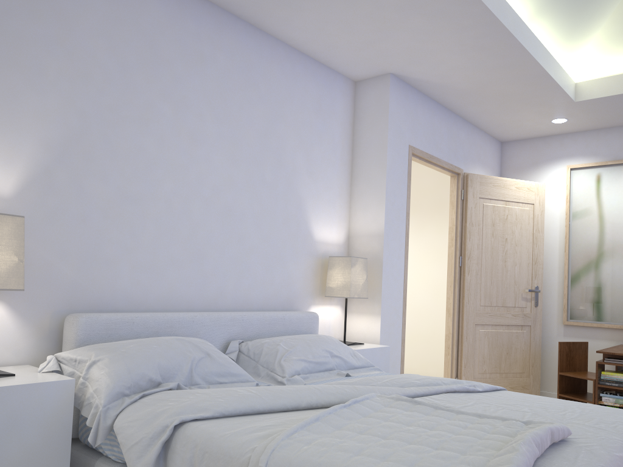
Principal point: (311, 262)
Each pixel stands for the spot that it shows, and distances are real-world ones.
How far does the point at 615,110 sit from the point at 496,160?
1.17m

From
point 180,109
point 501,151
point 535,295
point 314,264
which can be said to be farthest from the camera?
point 501,151

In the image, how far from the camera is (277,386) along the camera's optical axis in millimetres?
2117

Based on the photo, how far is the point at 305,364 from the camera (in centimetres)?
273

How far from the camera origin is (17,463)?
1.80 metres

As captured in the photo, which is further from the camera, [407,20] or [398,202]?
[398,202]

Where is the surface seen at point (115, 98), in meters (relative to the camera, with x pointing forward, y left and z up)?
(2.51, 0.91, 0.77)

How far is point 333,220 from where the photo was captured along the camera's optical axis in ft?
12.4

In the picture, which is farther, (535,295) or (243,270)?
(535,295)

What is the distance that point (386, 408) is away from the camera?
6.21 feet

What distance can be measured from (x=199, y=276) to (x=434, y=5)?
192cm

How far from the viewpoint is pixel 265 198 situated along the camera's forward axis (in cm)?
327

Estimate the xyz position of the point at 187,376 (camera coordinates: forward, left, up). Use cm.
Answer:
(219, 51, -46)

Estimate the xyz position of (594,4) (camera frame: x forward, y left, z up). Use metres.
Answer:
(3.61, -1.89, 1.73)

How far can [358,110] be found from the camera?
395 centimetres

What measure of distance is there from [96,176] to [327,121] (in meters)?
1.78

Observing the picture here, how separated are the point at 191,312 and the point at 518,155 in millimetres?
3889

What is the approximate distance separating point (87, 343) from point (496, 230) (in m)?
3.64

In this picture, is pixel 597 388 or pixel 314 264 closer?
pixel 314 264

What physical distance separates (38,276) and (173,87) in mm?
1167

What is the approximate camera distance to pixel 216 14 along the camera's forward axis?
2975 mm

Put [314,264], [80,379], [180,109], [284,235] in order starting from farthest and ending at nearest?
[314,264] > [284,235] > [180,109] > [80,379]

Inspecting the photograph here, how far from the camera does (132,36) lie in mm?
2578
